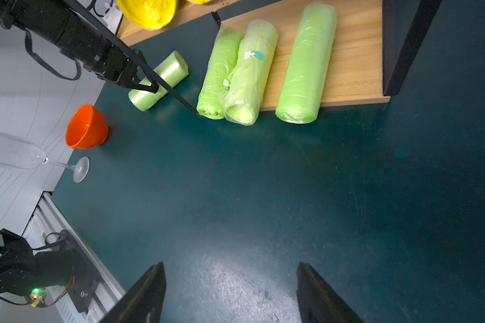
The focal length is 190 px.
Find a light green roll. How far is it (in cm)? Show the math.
Location: (248, 76)
Endpoints: (234, 67), (267, 76)
Size in the image = sqrt((267 - 234)^2 + (76 - 67)^2) = 34 px
Physical size ≈ 4.9 cm
Depth = focal length * physical size / size in the image = 190 * 4.9 / 34 = 27.4 cm
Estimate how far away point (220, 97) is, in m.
0.284
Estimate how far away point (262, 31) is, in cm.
28.4
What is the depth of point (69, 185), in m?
0.541
